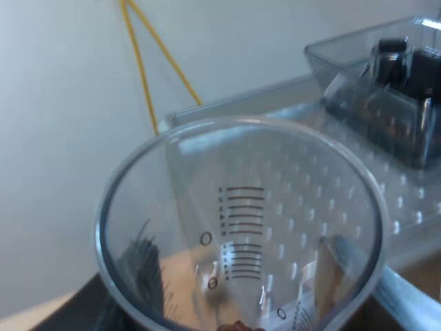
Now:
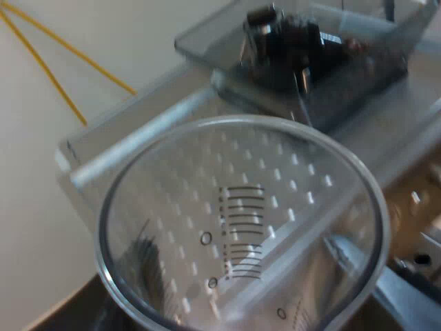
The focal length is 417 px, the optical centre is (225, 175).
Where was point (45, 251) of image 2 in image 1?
[76, 240]
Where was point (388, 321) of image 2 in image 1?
on the gripper
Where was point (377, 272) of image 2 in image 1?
on the gripper
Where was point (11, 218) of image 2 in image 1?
[59, 198]
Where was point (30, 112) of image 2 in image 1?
[112, 106]
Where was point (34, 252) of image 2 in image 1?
[67, 238]
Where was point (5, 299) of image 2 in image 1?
[23, 275]
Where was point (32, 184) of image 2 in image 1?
[89, 173]
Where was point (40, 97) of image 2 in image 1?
[125, 96]
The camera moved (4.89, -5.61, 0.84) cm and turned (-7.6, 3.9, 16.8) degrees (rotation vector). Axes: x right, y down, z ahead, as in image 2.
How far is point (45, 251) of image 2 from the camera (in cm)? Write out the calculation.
Match in image 1: (76, 240)
Lens distortion: small
Without the rotation = (76, 240) rotated by (7.6, -3.9, -16.8) degrees = (64, 230)
Disparity in y = 230 − 251 = -21 px
Pixels from centre = 230 − 175 = 55 px
Depth = (focal length × move down − pixels from centre × move ahead) ÷ disparity = (417 × (-5.61) − 55 × 0.84) ÷ (-21) = (-2339.37 − 46.2) ÷ (-21) = -2385.57 ÷ (-21) = 113.6 cm
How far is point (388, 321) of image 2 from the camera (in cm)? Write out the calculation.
Match in image 1: it moves with the camera, so can't triangulate
Estimated depth ≈ 7.4 cm
